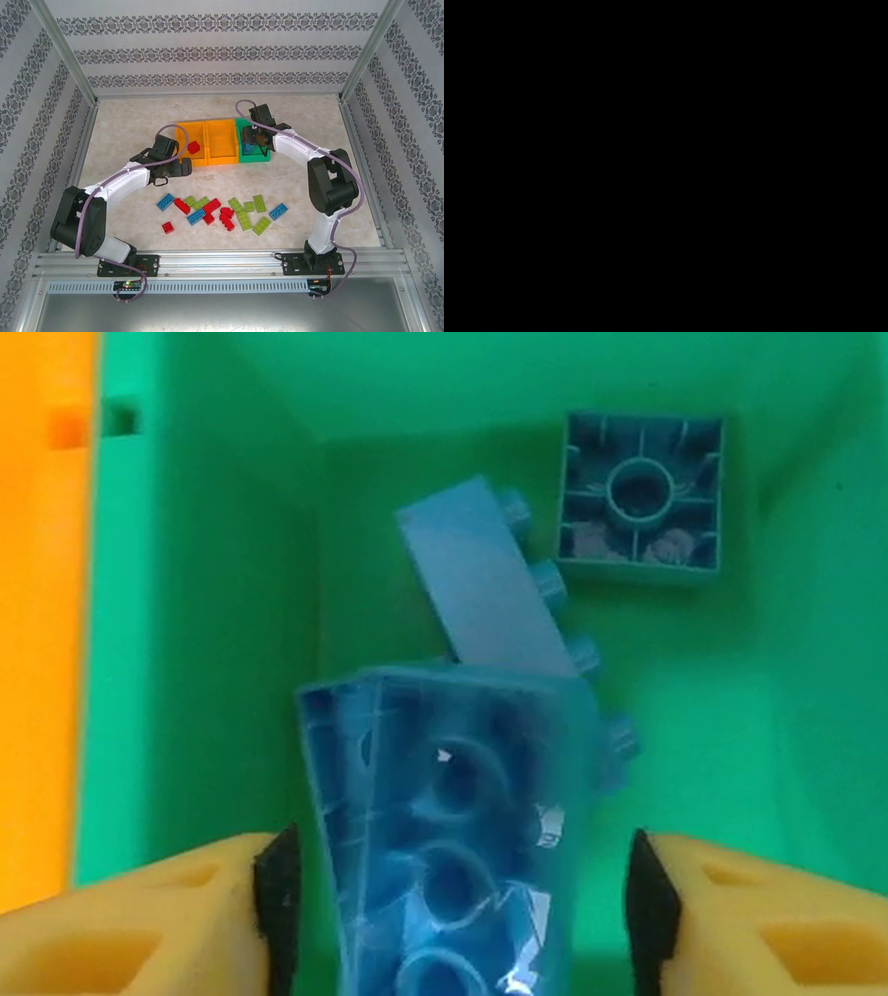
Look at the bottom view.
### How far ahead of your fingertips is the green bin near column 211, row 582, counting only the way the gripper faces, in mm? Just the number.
49

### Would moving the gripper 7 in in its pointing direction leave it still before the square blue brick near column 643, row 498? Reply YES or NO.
NO

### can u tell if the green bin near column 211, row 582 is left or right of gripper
left

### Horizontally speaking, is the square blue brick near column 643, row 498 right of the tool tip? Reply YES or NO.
YES

